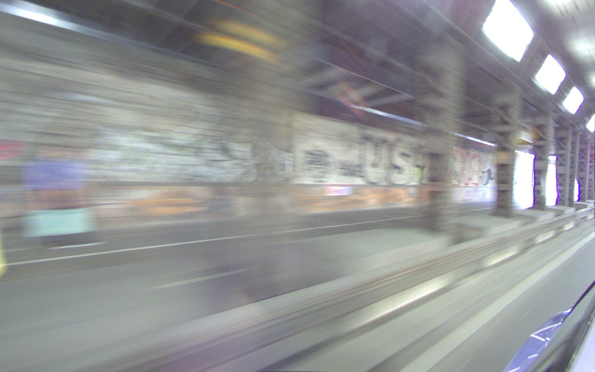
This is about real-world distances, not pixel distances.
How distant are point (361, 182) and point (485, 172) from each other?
48.8 feet

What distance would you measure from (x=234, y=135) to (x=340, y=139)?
15.9 feet

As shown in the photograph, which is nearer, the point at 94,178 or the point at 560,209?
the point at 94,178

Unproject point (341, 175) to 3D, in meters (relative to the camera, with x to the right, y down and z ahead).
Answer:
(1.96, -0.26, 12.59)

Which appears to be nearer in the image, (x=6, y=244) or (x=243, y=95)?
(x=243, y=95)

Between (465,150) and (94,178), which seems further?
(465,150)

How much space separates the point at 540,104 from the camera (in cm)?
936

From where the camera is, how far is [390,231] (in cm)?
781

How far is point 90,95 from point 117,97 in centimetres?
56

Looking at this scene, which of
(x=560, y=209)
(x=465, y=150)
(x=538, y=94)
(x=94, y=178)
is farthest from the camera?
(x=465, y=150)

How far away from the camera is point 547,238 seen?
303 inches

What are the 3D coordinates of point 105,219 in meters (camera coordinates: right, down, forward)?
(-4.33, 0.81, 7.09)

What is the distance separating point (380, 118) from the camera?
14.1m

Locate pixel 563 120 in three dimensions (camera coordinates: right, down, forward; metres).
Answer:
(10.21, -2.27, 11.63)

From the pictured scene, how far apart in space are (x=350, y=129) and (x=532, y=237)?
23.9ft

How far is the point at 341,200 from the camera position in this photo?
40.8 ft

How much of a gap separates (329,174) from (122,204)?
7370mm

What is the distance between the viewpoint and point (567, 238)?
791 cm

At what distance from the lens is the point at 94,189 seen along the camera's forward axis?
22.9 feet

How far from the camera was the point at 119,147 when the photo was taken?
7.40m

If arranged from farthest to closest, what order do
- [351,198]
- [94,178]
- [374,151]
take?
[374,151] → [351,198] → [94,178]

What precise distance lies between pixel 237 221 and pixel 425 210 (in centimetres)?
515

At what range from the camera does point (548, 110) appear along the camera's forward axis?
911 cm
